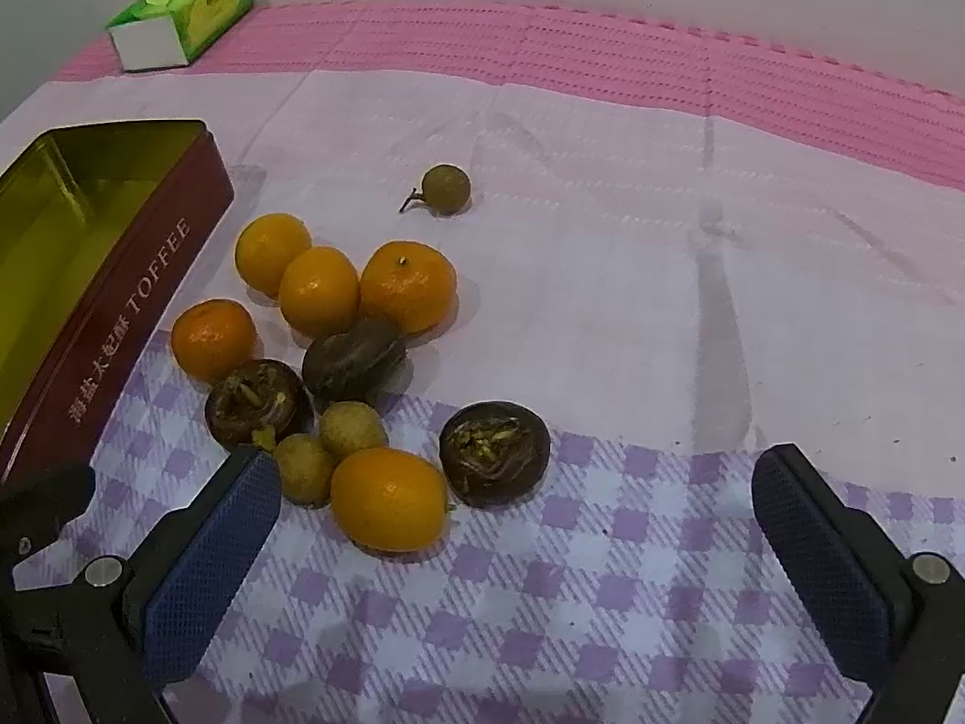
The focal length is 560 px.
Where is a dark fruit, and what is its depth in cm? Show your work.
Pixel: (492, 443)
Edges: (486, 402), (505, 502)
Size in the image = sqrt((505 - 486)^2 + (502 - 402)^2) = 102 px
True size: about 3.7 cm
Distance = focal length * true size / size in the image = 560 * 3.7 / 102 = 20.3 cm
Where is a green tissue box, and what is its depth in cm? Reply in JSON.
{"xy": [171, 26], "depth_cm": 40.5}
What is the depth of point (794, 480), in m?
0.084
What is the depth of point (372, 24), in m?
0.462
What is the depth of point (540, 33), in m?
0.437
